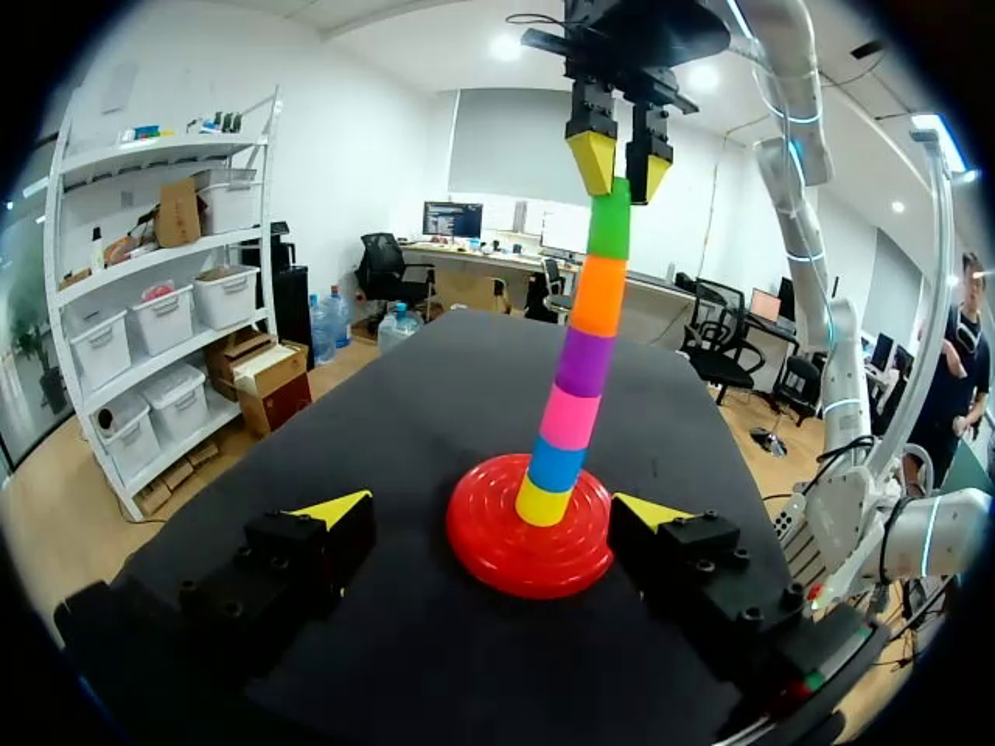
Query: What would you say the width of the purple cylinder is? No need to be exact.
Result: Looks like 36 millimeters.
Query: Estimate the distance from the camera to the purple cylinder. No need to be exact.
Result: Maybe 220 millimeters.
